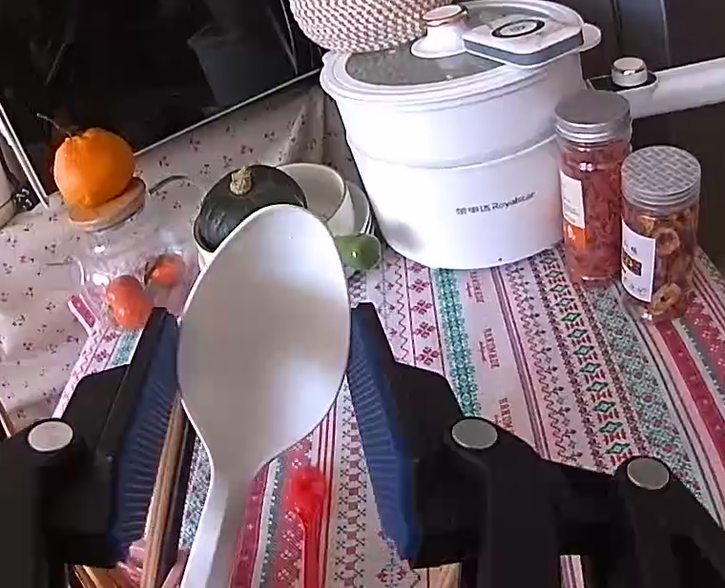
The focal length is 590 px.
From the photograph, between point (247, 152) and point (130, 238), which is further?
point (247, 152)

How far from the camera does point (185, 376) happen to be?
0.400ft

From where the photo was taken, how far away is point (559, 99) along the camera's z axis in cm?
41.4

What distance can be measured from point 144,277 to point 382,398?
0.556m

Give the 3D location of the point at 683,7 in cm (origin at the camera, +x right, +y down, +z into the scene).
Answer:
(36.3, -28.2, 51.3)

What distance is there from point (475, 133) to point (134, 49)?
39.6 cm

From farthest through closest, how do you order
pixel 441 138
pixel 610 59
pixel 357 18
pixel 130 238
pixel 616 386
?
1. pixel 610 59
2. pixel 130 238
3. pixel 357 18
4. pixel 441 138
5. pixel 616 386

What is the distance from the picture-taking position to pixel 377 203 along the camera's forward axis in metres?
0.527

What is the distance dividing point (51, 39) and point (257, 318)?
560mm

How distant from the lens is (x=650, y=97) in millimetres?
467

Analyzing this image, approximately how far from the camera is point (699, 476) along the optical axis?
1.017 ft

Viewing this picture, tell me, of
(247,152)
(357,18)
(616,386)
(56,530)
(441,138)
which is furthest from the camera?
(247,152)

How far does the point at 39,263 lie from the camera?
65.8cm

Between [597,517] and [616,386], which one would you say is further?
[616,386]

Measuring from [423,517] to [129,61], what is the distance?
0.628m

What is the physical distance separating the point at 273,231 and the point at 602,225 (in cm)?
36.2

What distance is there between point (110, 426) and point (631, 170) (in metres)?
0.374

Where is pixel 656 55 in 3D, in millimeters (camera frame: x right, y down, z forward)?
(329, -235, 542)

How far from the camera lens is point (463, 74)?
1.351 feet

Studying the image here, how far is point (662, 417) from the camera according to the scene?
0.353 meters

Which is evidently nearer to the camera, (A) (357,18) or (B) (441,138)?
(B) (441,138)

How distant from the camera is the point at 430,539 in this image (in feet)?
0.241

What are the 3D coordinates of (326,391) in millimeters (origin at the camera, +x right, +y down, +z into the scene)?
(-7, 20, 121)
